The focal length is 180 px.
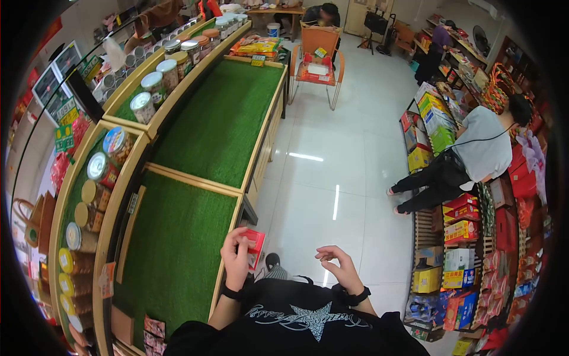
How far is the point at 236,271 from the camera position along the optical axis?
0.33m

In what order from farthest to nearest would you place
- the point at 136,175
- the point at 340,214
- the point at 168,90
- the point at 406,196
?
the point at 340,214
the point at 406,196
the point at 136,175
the point at 168,90

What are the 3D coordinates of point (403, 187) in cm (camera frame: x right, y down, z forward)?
(109.3, 11.9, 138.0)

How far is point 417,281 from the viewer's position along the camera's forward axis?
1028 millimetres

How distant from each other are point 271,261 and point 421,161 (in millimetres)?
1745

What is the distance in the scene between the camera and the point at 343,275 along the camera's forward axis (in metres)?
0.34

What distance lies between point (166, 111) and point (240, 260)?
1.989ft

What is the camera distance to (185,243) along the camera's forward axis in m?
0.74

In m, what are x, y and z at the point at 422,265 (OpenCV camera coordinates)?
(1.215, 0.798, 1.080)

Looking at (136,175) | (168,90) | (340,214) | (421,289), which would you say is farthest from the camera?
(340,214)

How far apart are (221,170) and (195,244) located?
1.338 ft

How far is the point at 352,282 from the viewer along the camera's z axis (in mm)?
333

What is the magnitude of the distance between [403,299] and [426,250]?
49.6cm

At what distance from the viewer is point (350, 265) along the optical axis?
358 mm

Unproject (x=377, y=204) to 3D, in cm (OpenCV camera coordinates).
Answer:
(90.3, 28.6, 155.9)

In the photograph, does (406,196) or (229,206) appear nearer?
(229,206)

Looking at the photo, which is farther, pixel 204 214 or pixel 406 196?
pixel 406 196

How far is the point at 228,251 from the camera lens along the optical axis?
0.34 m

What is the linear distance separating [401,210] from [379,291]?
0.78 m

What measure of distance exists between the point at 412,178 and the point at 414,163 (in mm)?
585

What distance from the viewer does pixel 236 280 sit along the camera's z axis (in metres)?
0.33

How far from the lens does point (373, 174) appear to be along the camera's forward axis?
168.9cm
